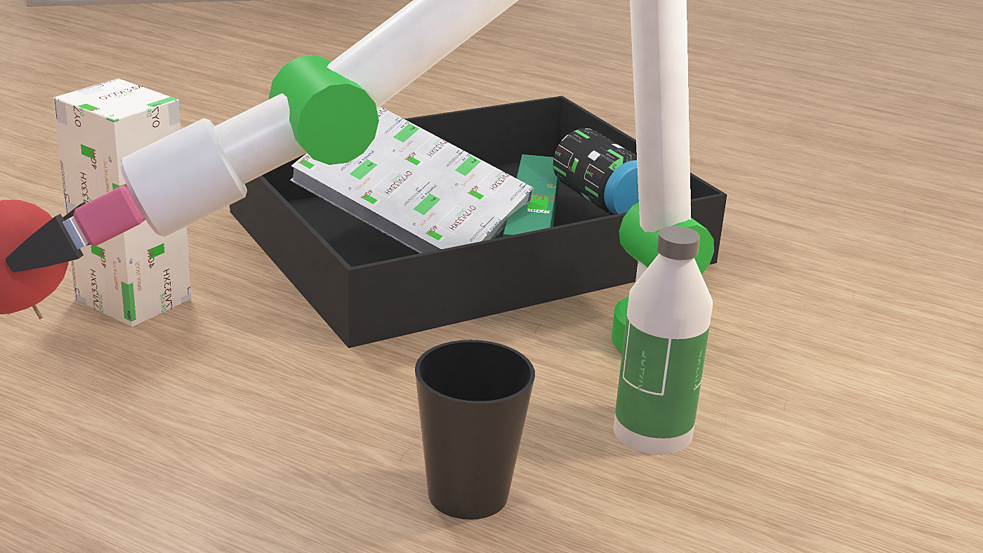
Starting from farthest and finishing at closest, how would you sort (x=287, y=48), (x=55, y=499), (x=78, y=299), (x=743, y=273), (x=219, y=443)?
(x=287, y=48) > (x=743, y=273) > (x=78, y=299) > (x=219, y=443) > (x=55, y=499)

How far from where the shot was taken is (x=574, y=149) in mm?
1290

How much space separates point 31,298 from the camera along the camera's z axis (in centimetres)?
82.7

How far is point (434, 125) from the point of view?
4.602ft

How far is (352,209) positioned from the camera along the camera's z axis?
47.68 inches

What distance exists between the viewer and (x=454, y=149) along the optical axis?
1.275 m

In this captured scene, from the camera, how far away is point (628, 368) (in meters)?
0.970

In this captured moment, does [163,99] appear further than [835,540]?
Yes

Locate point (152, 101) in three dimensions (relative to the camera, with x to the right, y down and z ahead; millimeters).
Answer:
(-280, -145, 1065)

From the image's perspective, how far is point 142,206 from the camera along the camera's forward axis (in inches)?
32.41

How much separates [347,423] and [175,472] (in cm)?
13.8

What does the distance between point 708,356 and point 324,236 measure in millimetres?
406

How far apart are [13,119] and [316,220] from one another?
45.6cm

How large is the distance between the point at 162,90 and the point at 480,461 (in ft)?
3.078

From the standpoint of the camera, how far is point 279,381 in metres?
1.049

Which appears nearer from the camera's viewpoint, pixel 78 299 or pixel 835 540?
pixel 835 540

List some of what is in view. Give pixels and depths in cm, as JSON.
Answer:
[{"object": "book", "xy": [417, 188], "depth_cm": 122.6}, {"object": "box", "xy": [91, 170], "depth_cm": 106.5}]

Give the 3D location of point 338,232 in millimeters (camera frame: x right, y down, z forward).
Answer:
(-154, -44, 1293)
